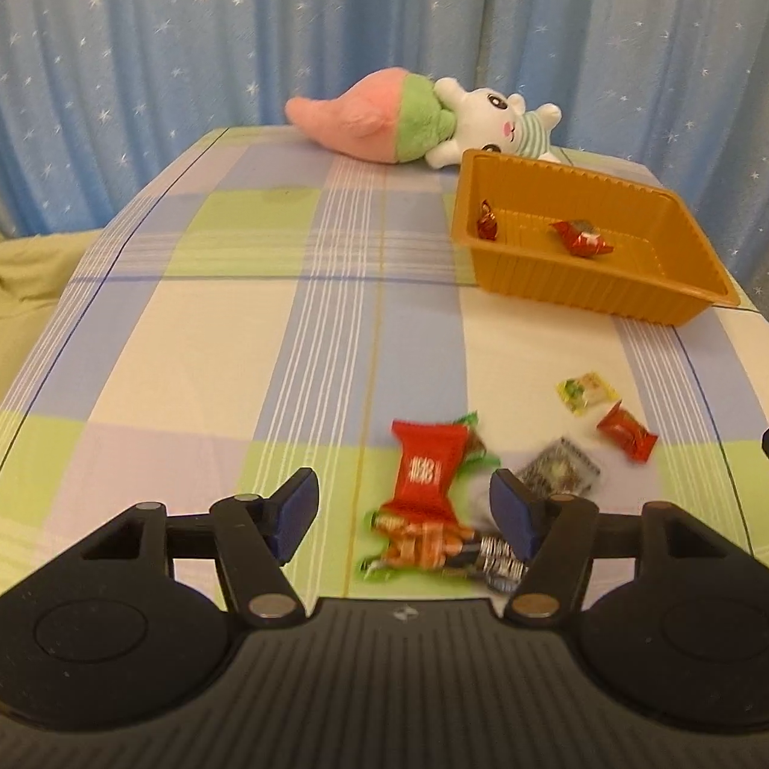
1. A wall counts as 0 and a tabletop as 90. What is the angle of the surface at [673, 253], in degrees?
14
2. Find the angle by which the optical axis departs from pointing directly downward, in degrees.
38
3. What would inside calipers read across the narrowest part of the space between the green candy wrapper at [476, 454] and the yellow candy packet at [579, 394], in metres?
0.077
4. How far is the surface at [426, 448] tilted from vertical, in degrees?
84
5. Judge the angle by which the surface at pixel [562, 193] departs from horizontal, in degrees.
75
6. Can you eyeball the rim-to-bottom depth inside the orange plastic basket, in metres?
0.065
